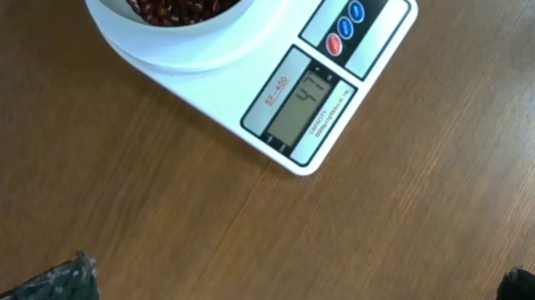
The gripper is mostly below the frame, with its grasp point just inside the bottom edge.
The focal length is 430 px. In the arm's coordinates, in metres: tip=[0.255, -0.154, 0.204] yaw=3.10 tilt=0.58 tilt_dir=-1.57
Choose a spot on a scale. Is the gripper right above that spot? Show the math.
Scale: pixel (335, 65)
Spot straight below the gripper: (310, 223)
Offset right in the image ≈ 0.016 m
Offset up in the image ≈ 0.111 m
Image right, in the arm's axes = (cos(yaw), sin(yaw)) = (cos(3.10), sin(3.10)) = (-0.999, 0.042)
Image up, in the arm's axes = (-sin(yaw), cos(yaw)) = (-0.042, -0.999)
Move = offset right * image right + offset up * image up = 0.016 * (-0.999, 0.042) + 0.111 * (-0.042, -0.999) = (-0.021, -0.110) m
Goal = tip + move = (0.255, -0.154) + (-0.021, -0.110) = (0.234, -0.264) m
Distance to move = sqrt((-0.021)^2 + (-0.110)^2) = 0.112 m
Lined up (within 0.02 m)? 0.112 >= 0.02, so no
